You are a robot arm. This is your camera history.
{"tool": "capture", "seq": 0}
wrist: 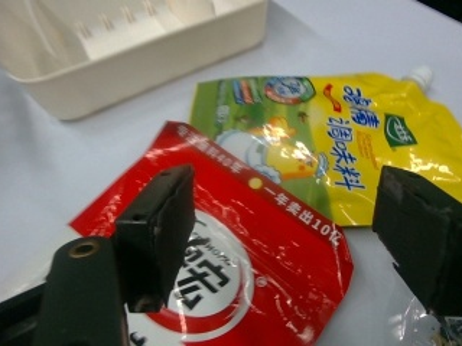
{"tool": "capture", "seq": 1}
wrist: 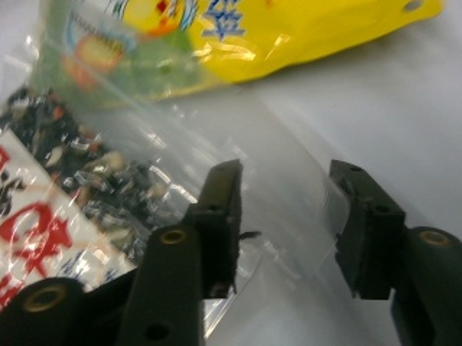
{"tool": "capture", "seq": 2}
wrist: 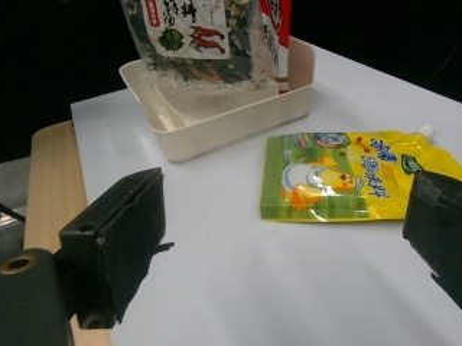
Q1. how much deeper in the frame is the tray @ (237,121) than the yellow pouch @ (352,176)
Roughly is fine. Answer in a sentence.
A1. The front-to-back separation from the yellow pouch @ (352,176) back to the tray @ (237,121) is 8 cm.

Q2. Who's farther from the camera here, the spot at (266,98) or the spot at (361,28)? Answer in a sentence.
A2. Between the spot at (266,98) and the spot at (361,28), the more distant from the lens is the spot at (361,28).

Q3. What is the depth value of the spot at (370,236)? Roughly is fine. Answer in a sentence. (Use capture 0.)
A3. The camera's distance to the spot at (370,236) comes out to 19 cm.

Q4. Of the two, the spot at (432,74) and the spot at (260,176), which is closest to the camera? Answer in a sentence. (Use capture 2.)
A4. Of the spot at (432,74) and the spot at (260,176), the shallower in depth is the spot at (260,176).

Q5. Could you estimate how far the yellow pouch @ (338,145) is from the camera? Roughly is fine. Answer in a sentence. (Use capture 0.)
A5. From where the picture was taken, the yellow pouch @ (338,145) is about 21 cm away.

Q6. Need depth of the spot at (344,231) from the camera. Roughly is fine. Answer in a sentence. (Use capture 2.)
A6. From where the picture was taken, the spot at (344,231) is about 28 cm away.

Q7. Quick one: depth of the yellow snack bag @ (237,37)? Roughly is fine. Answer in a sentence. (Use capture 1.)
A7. The yellow snack bag @ (237,37) appears at a camera distance of 15 cm.

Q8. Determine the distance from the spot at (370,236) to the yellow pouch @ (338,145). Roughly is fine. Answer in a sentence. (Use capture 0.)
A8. The vector from the spot at (370,236) to the yellow pouch @ (338,145) has a length of 7 cm.

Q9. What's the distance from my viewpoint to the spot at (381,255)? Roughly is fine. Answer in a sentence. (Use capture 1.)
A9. The camera sees the spot at (381,255) at a depth of 7 cm.

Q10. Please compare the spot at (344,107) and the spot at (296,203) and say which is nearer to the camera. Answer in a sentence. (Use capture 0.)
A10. Of the two, the spot at (344,107) and the spot at (296,203), the one nearest the camera is the spot at (296,203).

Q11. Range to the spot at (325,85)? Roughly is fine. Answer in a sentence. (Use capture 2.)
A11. The estimated depth of the spot at (325,85) from the camera is 51 cm.

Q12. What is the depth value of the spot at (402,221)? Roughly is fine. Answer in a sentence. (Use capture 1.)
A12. The estimated depth of the spot at (402,221) from the camera is 7 cm.

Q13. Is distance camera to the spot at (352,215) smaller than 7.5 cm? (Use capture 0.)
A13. No

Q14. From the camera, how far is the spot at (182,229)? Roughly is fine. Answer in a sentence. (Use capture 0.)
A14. Along the camera's viewing axis, the spot at (182,229) is 9 cm out.

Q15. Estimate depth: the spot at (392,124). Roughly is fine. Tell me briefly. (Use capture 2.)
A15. The scene depth at the spot at (392,124) is 40 cm.

